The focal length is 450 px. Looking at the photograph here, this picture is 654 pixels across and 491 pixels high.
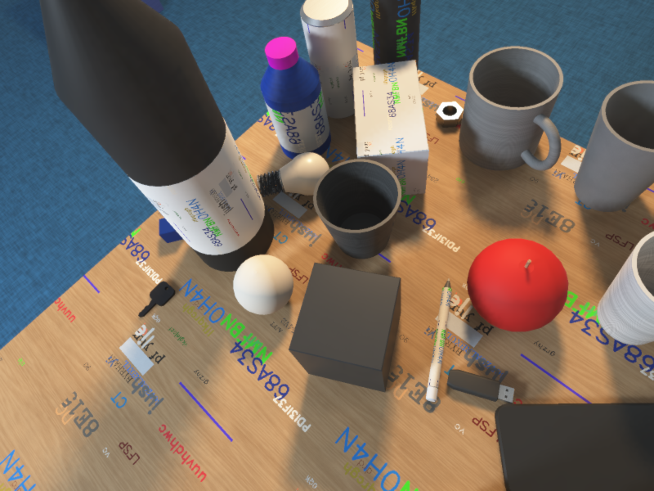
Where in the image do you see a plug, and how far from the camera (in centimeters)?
[479, 386], 37.6 centimeters

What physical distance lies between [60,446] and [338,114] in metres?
0.446

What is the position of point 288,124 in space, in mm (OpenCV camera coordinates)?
(-40, -127, 475)

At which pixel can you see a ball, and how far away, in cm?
[263,284], 40.0 cm

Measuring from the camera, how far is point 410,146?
1.393ft

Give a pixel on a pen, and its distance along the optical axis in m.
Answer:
[439, 343], 0.399 m

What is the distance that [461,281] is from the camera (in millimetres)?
431

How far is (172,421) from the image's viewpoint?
40.9 cm

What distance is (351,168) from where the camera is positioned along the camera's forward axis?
1.402 ft

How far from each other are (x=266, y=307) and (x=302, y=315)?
0.071 metres

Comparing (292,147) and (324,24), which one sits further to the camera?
(292,147)

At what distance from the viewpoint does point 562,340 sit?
39.3cm

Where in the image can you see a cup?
[615, 157]

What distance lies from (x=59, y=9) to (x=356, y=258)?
0.311 m

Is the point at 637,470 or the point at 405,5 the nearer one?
the point at 637,470

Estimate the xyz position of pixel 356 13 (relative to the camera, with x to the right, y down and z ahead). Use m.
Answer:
(0.117, -0.906, 1.759)

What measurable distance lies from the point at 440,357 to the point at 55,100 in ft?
6.328

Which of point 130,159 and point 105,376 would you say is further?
point 105,376

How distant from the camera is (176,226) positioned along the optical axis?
1.310 ft

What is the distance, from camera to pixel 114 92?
26.3cm

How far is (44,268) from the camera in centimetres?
140.5
